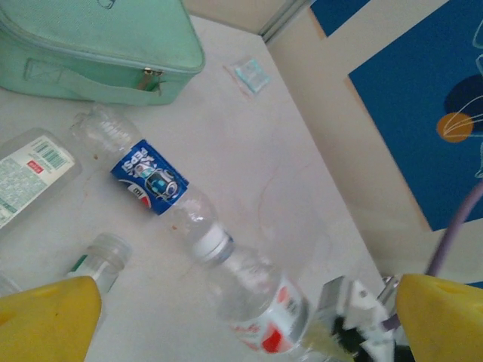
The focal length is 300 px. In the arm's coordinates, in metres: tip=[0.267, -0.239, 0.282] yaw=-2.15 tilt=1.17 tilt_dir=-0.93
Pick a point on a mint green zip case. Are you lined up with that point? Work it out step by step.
Mint green zip case: pixel (90, 45)
Where the gripper would land if it went straight down: (58, 348)
Error right in the image ≈ -0.076 m, ignoring height (the point only appears right of the landing spot because of the viewpoint)
Error up in the image ≈ 0.275 m
Image right, in the arm's axes = (cos(yaw), sin(yaw)) = (cos(-2.15), sin(-2.15)) = (-0.547, -0.837)
Image up, in the arm's axes = (-sin(yaw), cos(yaw)) = (0.837, -0.547)
Move = error right * image right + error up * image up = -0.076 * (-0.547, -0.837) + 0.275 * (0.837, -0.547) = (0.272, -0.087) m
New position = tip + move = (0.267, -0.239) + (0.272, -0.087) = (0.539, -0.326) m
Length of the move = sqrt(0.272^2 + (-0.087)^2) = 0.286 m
Lined up (within 0.02 m)? 0.286 >= 0.02, so no
